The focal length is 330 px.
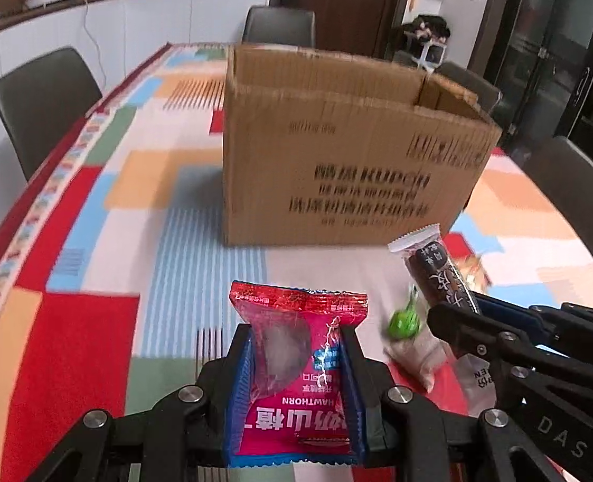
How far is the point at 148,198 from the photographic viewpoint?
0.333 meters

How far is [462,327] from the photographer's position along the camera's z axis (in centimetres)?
13.0

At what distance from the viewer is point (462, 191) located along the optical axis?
0.913 ft

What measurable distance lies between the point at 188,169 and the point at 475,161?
1.050ft

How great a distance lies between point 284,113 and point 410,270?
0.128 m

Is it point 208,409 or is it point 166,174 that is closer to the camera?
point 208,409

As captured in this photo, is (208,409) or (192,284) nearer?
(208,409)

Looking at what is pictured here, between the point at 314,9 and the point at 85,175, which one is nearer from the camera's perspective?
the point at 85,175

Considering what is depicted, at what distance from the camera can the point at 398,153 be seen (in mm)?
240

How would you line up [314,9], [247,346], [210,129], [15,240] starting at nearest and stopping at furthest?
1. [247,346]
2. [15,240]
3. [210,129]
4. [314,9]

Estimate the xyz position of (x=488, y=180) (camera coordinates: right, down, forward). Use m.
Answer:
(0.337, -0.109, 0.495)

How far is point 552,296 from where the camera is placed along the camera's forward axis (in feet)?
1.017

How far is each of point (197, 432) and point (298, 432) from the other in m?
0.040

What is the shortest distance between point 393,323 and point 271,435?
6.72 inches

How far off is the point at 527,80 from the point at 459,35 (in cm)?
64.7

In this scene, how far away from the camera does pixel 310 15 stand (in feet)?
4.823

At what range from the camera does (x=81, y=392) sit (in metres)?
0.175

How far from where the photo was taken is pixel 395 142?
0.232m

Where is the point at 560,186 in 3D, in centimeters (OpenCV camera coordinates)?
(59.6, -12.9, 54.7)

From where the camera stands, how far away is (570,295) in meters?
0.317

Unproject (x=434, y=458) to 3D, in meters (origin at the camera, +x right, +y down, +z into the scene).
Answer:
(0.030, 0.046, 0.053)

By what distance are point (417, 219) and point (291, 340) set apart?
23.2 centimetres

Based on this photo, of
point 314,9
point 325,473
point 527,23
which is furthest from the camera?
point 314,9
